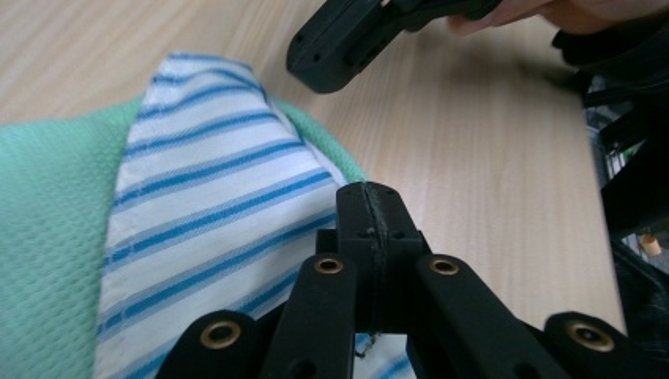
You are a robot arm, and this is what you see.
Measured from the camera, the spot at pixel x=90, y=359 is 8.6 centimetres away.
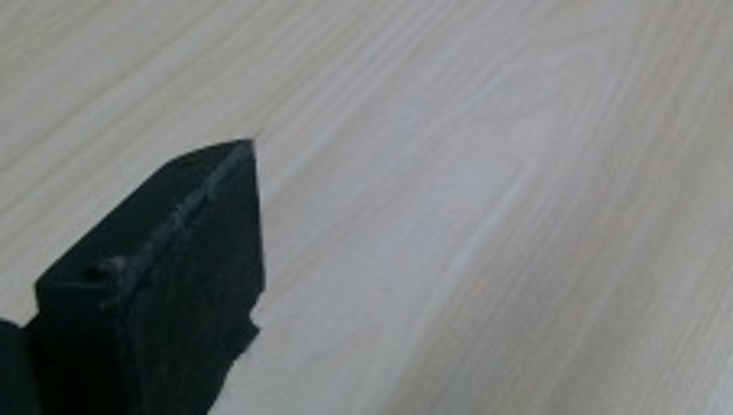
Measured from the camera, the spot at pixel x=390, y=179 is 23.4 centimetres away.
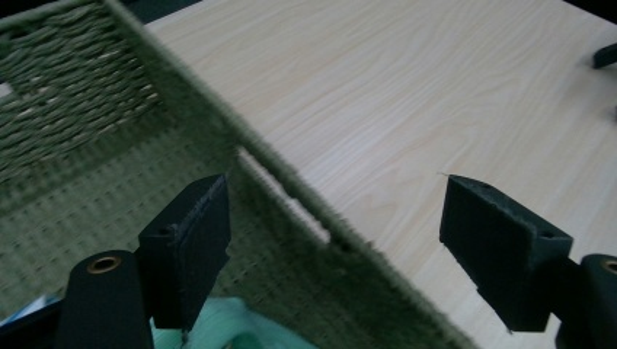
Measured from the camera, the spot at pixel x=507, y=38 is 41.0 centimetres away.
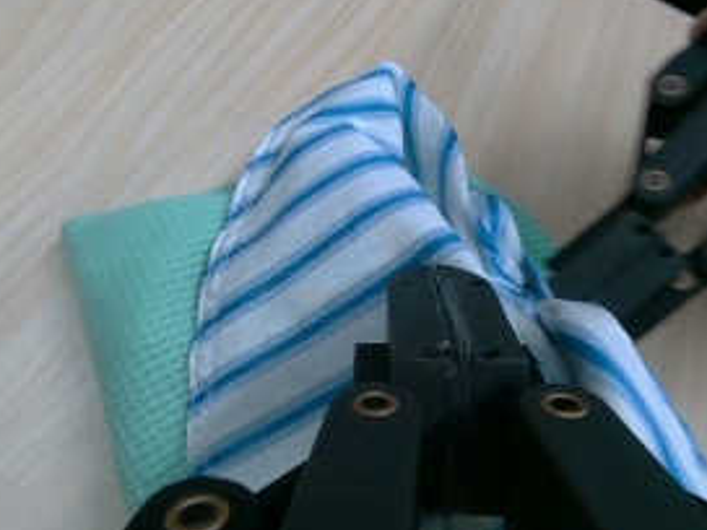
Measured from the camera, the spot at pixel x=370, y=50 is 23.6 centimetres away.
